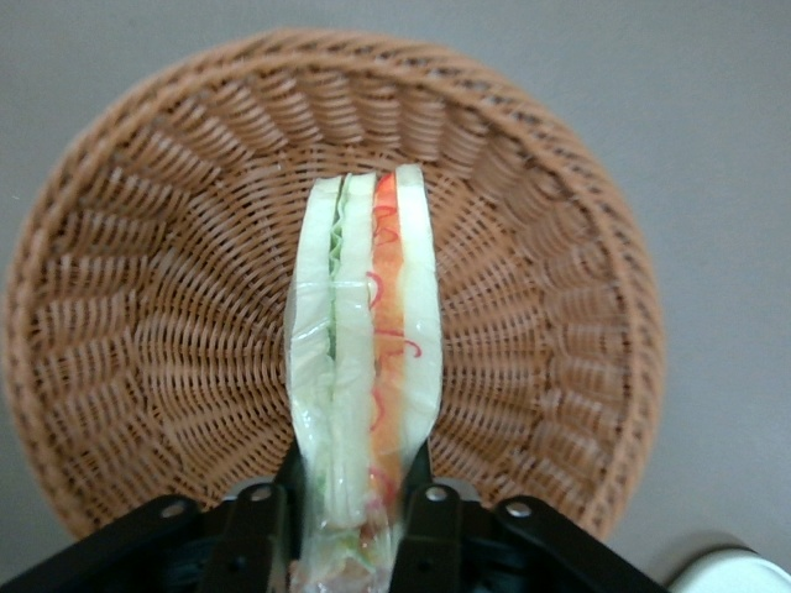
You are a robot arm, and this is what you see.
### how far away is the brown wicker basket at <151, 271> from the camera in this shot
The z-distance from the camera to the brown wicker basket at <151, 271> is 24.7 cm.

